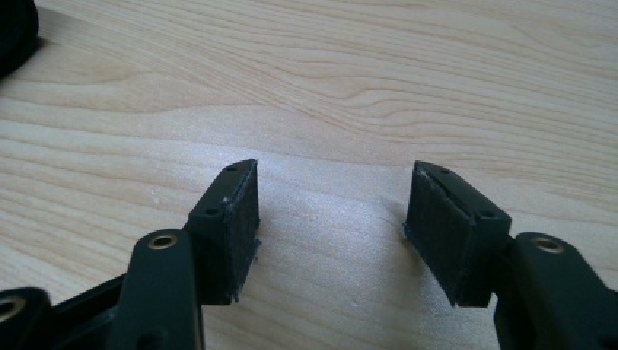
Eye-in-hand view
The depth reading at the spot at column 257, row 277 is 98 millimeters.
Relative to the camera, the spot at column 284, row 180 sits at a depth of 115 millimeters.
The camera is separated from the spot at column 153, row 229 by 106 millimeters.
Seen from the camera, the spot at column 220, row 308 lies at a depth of 94 millimeters.
